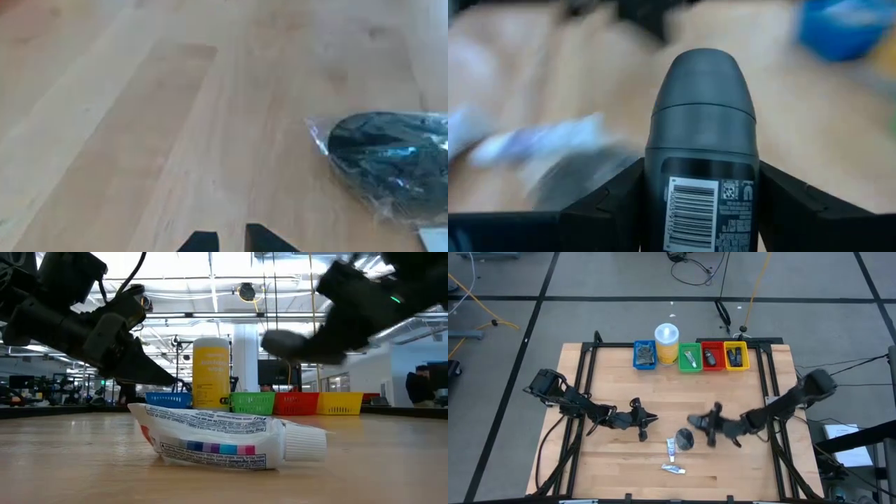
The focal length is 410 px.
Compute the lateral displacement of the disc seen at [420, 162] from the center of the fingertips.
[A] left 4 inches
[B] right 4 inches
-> B
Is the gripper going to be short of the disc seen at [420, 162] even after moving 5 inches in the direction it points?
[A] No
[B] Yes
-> A
